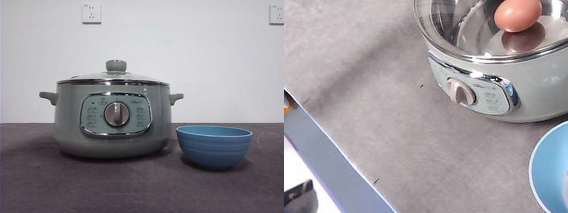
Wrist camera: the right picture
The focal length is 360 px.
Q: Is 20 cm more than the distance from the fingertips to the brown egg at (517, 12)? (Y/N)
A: N
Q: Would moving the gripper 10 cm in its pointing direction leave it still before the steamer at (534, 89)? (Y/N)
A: Y
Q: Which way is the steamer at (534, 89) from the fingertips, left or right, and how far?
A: right: 9.2 cm
